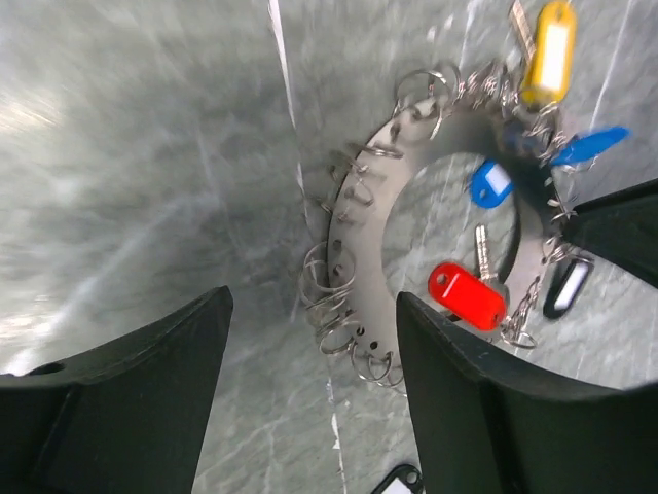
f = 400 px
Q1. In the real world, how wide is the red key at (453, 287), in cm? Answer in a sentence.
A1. To fit around the red key at (453, 287), the fingers should spread 2 cm.

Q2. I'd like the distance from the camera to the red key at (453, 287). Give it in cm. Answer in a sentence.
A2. Relative to the camera, the red key at (453, 287) sits at a depth of 21 cm.

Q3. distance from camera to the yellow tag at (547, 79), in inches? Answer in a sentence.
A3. The yellow tag at (547, 79) has a depth from the camera of 8 in.

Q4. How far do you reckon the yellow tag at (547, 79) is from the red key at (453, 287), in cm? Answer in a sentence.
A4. distance from the yellow tag at (547, 79) to the red key at (453, 287) is roughly 11 cm

